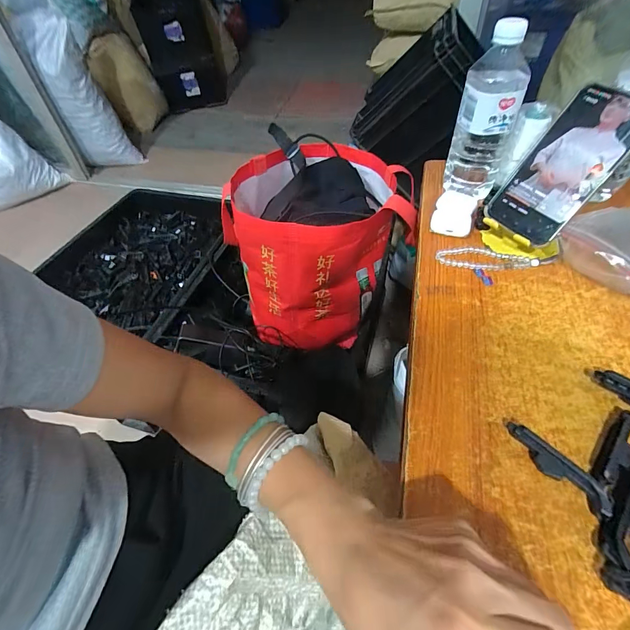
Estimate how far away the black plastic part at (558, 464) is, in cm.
26.2
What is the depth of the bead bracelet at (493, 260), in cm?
42.4
